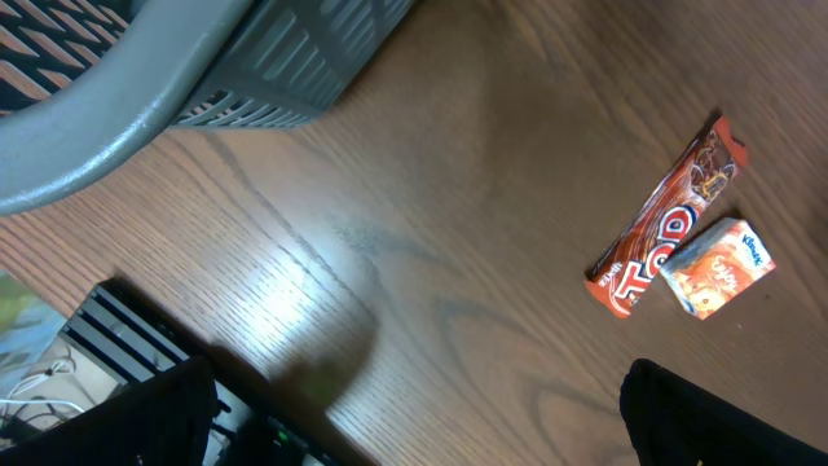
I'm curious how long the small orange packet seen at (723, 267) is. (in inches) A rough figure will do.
3 in

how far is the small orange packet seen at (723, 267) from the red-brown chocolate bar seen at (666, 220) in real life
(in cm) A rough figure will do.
6 cm

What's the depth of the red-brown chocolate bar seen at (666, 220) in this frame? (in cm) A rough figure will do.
34 cm

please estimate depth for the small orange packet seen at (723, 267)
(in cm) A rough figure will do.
33 cm

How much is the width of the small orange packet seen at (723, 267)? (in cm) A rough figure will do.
5 cm

